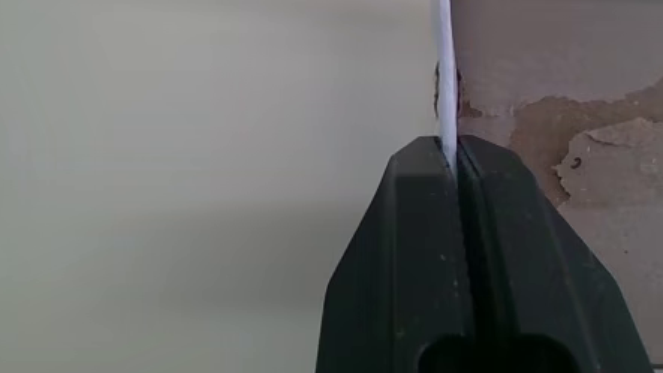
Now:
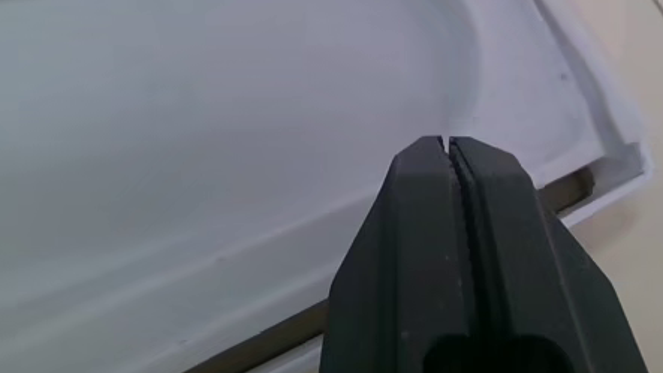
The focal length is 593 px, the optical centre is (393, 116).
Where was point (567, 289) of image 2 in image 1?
on the gripper
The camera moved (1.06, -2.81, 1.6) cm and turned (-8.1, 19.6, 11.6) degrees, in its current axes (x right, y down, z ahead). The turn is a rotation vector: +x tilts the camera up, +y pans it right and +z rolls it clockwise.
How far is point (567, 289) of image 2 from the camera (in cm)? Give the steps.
Match in image 1: it moves with the camera, so can't triangulate
Estimated depth ~ 6.3 cm
